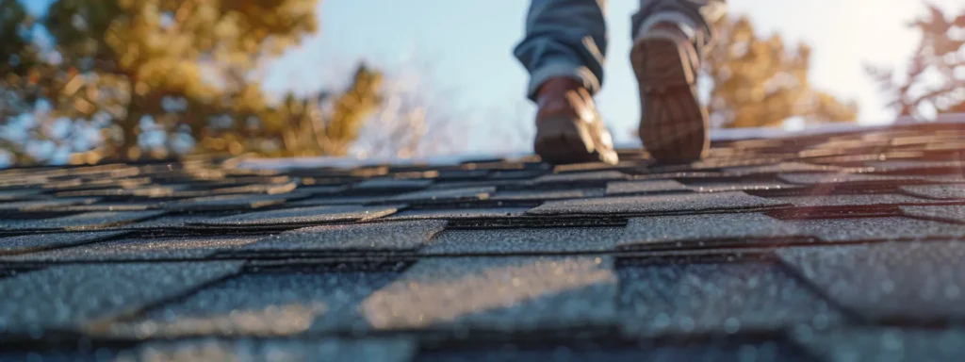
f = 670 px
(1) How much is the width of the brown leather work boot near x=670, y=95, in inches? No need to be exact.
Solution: 5
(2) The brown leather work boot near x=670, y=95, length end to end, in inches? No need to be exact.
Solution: 11
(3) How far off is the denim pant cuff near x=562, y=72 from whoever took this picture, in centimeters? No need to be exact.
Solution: 143
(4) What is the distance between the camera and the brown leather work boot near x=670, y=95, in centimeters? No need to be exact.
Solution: 137
